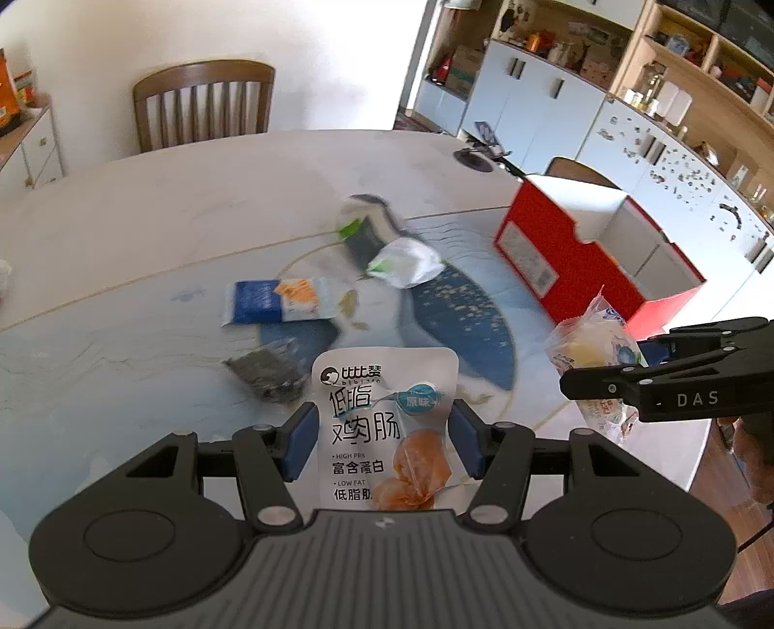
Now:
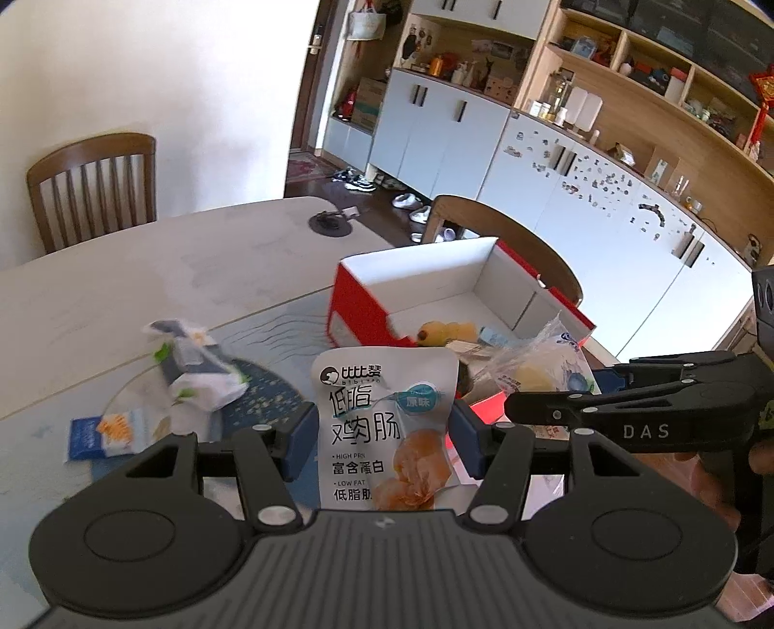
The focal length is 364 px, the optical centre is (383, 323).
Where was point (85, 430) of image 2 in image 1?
[258, 291]
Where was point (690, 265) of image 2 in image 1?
[760, 271]
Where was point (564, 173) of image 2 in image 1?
[653, 162]
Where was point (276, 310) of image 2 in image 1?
[445, 218]
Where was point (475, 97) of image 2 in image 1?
[572, 76]
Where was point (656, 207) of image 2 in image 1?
[735, 209]
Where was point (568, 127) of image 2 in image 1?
[658, 119]
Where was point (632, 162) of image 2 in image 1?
[716, 163]
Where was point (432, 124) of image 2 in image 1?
[528, 97]
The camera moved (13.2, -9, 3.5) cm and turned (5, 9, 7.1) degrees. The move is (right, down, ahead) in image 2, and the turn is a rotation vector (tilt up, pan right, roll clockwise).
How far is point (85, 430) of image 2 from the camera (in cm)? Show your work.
Same point in image 1: (258, 291)
Lens distortion: too large to triangulate
Depth ≈ 25.2 cm
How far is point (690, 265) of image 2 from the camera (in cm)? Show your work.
Same point in image 1: (760, 271)
Lens distortion: too large to triangulate
Depth ≈ 129.5 cm
